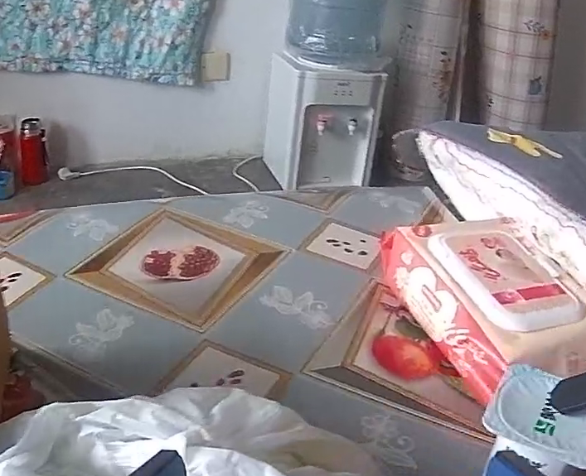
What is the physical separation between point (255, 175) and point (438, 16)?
72.1 centimetres

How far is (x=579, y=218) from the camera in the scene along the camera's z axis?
1.504ft

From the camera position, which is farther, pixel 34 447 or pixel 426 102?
pixel 426 102

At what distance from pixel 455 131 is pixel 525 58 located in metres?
1.32

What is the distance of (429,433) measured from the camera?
0.36m

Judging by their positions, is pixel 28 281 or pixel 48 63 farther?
pixel 48 63

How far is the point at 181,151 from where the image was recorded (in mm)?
1907

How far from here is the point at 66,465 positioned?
0.20 metres

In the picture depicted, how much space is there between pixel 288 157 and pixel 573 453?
1.54 metres

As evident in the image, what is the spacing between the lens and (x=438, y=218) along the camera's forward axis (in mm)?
610

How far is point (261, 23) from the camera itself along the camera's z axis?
177.5cm

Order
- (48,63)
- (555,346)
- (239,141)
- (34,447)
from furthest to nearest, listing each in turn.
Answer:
(239,141) > (48,63) > (555,346) > (34,447)

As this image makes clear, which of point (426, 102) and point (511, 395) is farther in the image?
point (426, 102)

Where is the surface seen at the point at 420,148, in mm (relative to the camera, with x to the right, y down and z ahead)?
(135, -98, 654)

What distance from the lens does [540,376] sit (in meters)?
0.32

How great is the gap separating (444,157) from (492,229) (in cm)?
15.4

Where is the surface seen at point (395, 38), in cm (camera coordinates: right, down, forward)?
(29.8, -60.7, 179.0)

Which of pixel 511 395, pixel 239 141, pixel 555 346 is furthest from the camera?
pixel 239 141

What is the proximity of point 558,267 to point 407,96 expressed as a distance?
4.808ft

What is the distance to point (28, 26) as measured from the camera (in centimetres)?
157.7

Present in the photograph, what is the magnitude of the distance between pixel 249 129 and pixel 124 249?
4.767 ft

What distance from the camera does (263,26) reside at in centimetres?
178.0

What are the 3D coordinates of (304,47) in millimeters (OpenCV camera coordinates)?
(26, -524, 1651)
